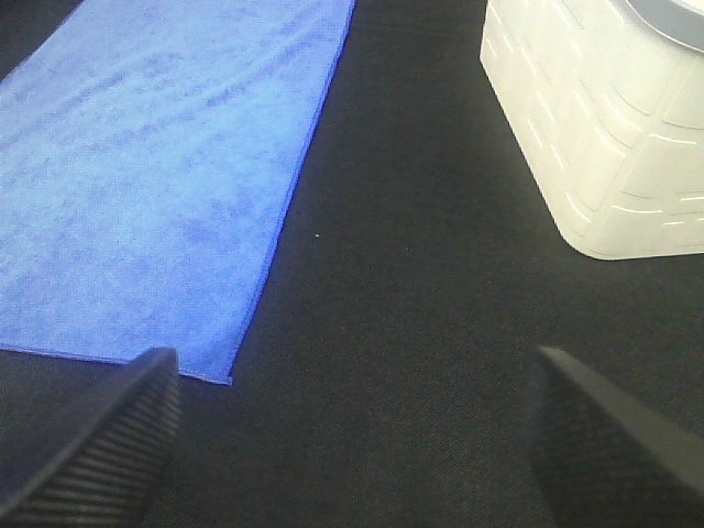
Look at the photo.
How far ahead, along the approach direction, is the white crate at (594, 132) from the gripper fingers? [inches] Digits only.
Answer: 11.1
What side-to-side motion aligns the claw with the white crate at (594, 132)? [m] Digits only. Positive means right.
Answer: +0.174
